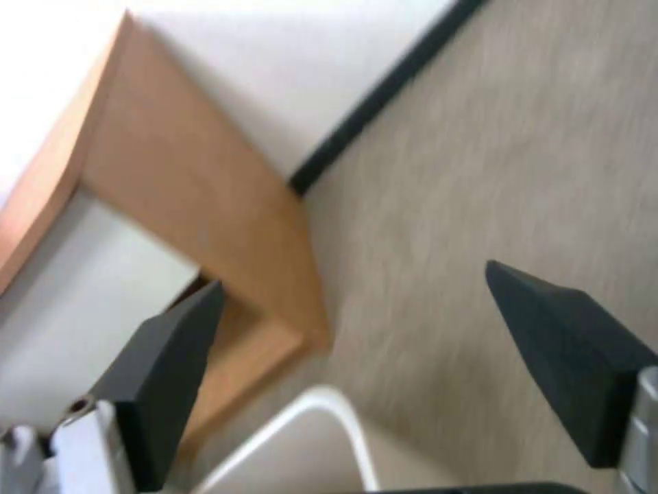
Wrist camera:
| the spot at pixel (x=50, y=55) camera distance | 53.7 centimeters |
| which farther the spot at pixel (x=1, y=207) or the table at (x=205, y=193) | The spot at pixel (x=1, y=207) |
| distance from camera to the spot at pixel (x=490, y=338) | 46.1 centimeters |
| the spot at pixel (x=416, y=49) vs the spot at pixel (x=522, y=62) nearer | The spot at pixel (x=522, y=62) |
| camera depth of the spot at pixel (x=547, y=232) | 46.2 centimeters |
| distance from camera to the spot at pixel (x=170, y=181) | 42.9 centimeters |
